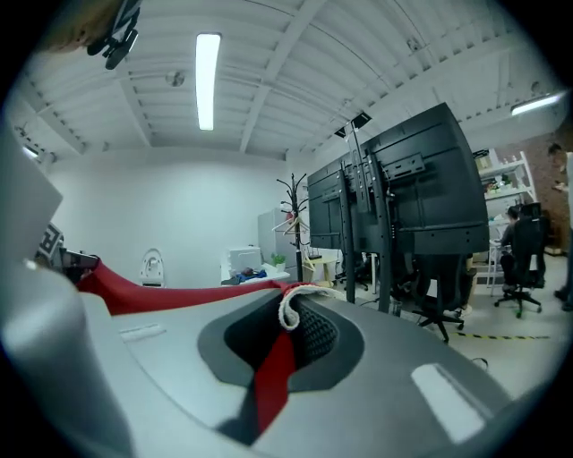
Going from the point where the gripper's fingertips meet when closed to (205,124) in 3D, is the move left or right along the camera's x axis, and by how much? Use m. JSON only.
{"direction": "left", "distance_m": 0.992}

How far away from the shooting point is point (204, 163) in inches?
77.98

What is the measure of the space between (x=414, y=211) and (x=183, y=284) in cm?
264.4

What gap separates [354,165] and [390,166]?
0.21 metres

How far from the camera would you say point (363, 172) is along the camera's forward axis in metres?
0.65

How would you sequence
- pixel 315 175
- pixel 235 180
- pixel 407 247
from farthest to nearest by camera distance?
pixel 235 180
pixel 315 175
pixel 407 247

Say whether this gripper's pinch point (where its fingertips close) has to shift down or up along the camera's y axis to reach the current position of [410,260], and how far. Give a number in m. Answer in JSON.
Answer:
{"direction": "down", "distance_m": 0.400}

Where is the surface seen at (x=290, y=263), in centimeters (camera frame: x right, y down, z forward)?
(3.7, 54.0, 184.3)

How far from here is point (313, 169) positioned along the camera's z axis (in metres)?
2.79

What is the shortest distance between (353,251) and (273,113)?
211.7cm

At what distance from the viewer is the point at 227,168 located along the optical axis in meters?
2.16

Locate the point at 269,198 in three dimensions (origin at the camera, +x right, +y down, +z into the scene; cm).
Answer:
(-34.4, -48.8, 244.2)

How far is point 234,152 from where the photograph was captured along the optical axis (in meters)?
2.23

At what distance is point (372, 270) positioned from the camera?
204.7 centimetres

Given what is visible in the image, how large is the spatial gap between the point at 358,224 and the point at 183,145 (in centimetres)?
283.9

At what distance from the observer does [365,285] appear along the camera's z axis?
2.22 metres

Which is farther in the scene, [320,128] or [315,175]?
[320,128]

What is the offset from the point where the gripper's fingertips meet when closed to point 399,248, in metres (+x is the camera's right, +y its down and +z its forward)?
(0.559, 0.063, 0.447)

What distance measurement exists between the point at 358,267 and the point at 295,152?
258.2 cm

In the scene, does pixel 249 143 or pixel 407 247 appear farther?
pixel 249 143

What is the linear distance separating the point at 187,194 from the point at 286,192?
1738mm

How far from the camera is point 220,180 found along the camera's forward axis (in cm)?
208.5

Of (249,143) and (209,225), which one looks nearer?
(209,225)

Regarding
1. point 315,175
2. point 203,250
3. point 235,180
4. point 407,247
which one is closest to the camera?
point 407,247

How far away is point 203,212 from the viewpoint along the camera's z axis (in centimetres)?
192.1

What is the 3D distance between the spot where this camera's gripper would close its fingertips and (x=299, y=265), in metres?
1.19

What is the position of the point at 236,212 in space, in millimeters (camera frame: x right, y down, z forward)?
(-846, -204, 2163)
